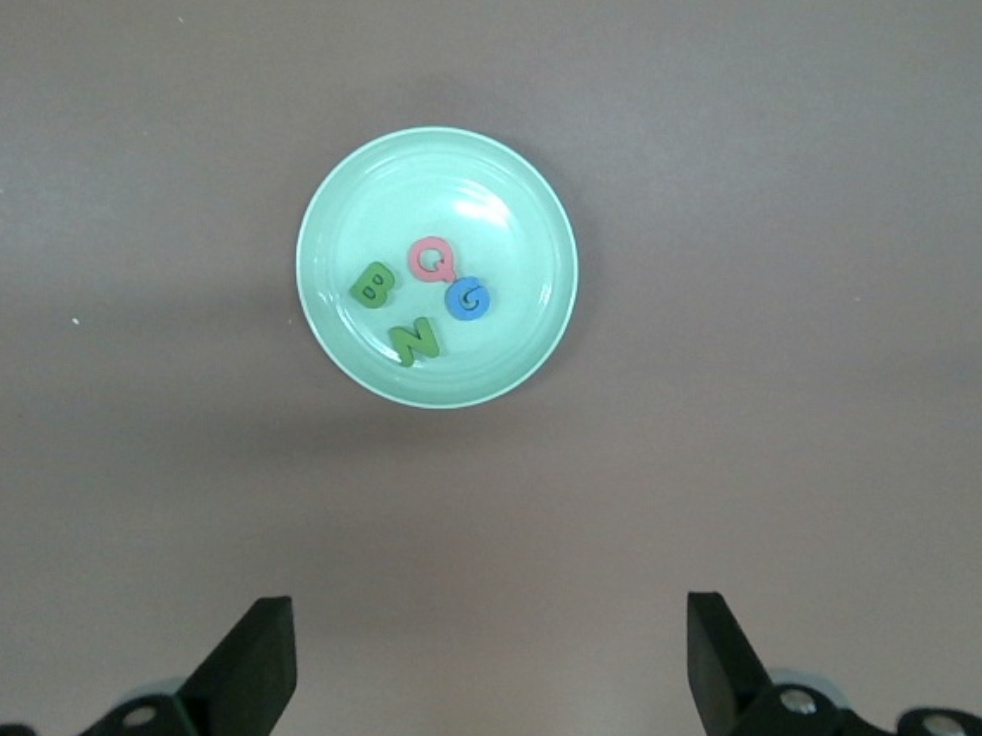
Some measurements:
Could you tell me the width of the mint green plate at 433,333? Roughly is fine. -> Looks like 8 inches.
